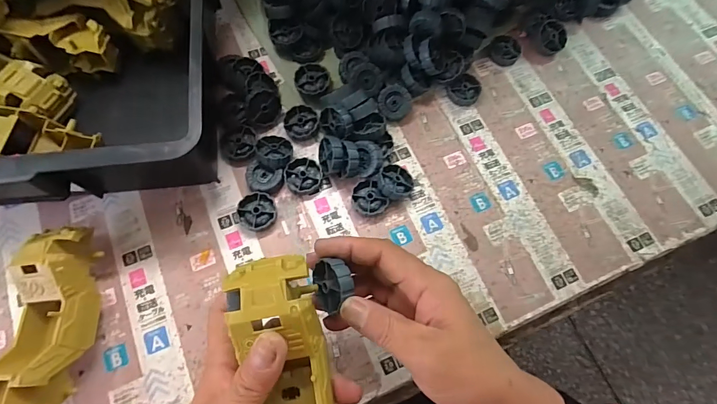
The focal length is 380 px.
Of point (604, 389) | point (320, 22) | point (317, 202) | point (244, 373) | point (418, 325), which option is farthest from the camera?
point (604, 389)

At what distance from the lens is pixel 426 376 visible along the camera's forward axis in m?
0.224

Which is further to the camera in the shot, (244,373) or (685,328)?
(685,328)

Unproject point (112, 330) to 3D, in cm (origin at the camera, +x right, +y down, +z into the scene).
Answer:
(-22.6, 11.8, 34.5)

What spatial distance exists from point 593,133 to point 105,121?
1.790ft

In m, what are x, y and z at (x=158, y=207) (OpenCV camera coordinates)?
(-0.205, 0.006, 0.387)

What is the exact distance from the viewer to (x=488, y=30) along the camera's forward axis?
1.465ft

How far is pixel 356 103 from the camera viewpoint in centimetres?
40.4

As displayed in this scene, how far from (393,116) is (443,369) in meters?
0.284

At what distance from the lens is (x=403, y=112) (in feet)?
1.411

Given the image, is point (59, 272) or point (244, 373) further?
point (59, 272)

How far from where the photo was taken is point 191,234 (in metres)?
0.379

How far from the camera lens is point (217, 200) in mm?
393

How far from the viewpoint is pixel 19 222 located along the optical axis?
1.227ft

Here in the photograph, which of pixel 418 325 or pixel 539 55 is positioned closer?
pixel 418 325

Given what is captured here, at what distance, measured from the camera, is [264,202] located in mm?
386

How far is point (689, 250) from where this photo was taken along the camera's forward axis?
96.1cm

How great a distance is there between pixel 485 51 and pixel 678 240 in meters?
0.296

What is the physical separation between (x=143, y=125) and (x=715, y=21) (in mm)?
732

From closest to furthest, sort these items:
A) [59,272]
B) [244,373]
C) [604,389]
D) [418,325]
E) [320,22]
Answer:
[244,373] → [418,325] → [59,272] → [320,22] → [604,389]

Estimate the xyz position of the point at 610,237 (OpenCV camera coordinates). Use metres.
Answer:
(0.264, 0.038, 0.397)

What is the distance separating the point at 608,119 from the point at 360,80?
0.952ft

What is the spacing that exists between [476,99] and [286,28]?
0.778 feet
